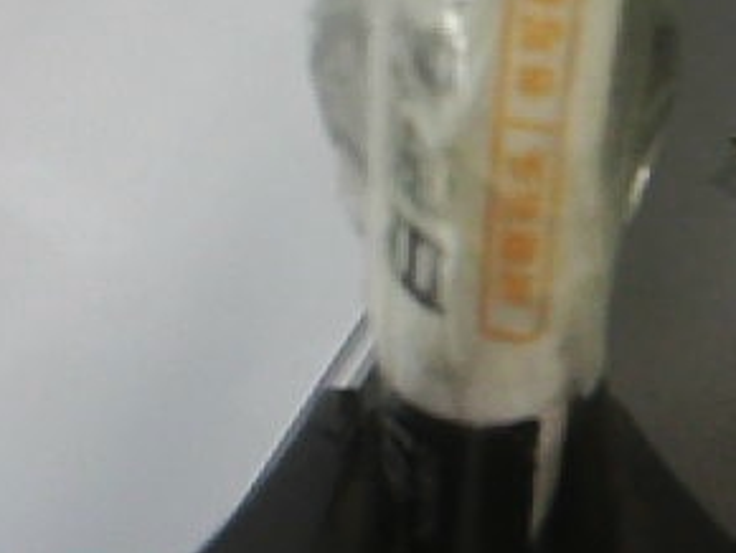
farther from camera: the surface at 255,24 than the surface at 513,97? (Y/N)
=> Y.
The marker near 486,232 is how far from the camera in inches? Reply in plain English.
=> The depth of the marker near 486,232 is 3.6 inches.
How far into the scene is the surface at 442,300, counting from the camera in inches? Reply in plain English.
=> The surface at 442,300 is at a depth of 3.7 inches.
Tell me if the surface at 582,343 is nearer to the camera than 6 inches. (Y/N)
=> Y.
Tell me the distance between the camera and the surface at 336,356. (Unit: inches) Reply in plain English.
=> Relative to the camera, the surface at 336,356 sits at a depth of 14.9 inches.
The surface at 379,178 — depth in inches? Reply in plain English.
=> From the lens, the surface at 379,178 is about 3.7 inches away.
